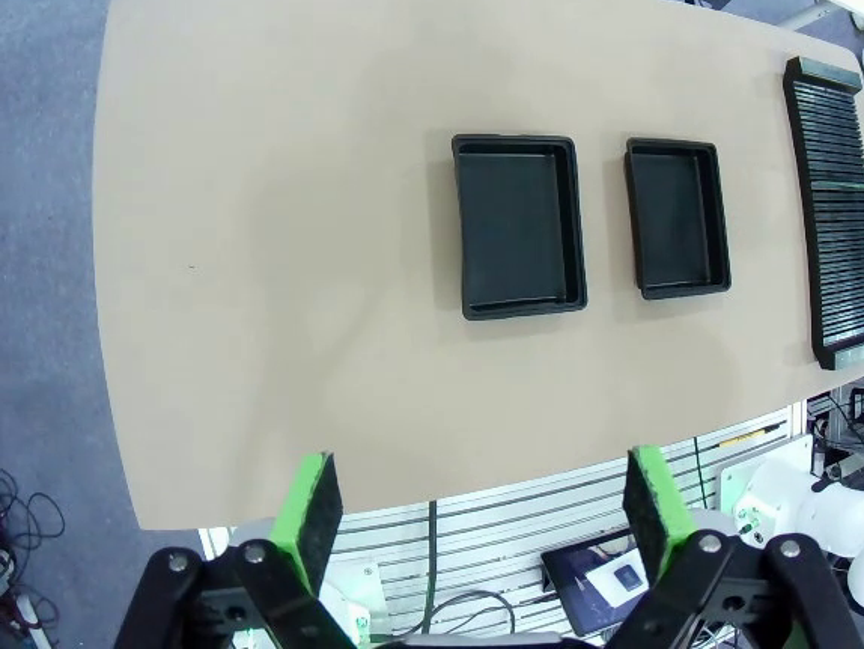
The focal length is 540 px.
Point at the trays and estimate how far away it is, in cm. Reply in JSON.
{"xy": [520, 205], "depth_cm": 58.9}
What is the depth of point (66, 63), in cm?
111.2
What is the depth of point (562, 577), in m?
0.710
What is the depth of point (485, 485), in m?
0.582
